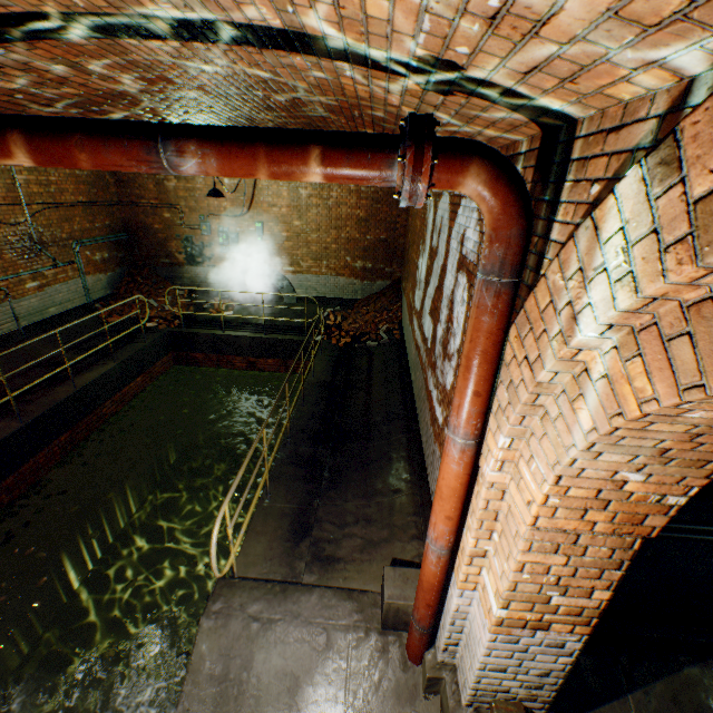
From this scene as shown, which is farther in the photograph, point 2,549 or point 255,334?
point 255,334

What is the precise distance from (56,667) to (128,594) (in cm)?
159

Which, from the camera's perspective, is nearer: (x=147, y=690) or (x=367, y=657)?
(x=367, y=657)

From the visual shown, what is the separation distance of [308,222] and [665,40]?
11257 millimetres

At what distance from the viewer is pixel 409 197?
5.40 feet

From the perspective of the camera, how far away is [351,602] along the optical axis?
366 centimetres

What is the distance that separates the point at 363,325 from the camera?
11227mm

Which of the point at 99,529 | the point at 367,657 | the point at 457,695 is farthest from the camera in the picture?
the point at 99,529

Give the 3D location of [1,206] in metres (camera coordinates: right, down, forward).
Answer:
(-7.88, -3.33, 7.92)

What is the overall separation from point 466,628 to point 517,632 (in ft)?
2.08

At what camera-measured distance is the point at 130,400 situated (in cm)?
933

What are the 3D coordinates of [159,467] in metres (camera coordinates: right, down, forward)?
(-6.02, 3.39, 10.91)

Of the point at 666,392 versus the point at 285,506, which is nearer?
the point at 666,392

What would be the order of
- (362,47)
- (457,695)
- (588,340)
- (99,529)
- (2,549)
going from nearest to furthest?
1. (588,340)
2. (362,47)
3. (457,695)
4. (2,549)
5. (99,529)

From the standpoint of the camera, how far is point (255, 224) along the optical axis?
11.4 m

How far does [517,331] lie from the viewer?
1.86m

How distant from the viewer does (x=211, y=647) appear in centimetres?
333

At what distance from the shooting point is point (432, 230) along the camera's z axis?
5848 millimetres

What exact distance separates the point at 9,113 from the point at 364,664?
5630 millimetres

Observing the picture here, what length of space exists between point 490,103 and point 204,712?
493 centimetres

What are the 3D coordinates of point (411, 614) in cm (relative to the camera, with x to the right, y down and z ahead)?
(48, 227, 313)

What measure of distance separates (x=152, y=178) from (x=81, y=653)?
12.2 m

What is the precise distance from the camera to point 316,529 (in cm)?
460
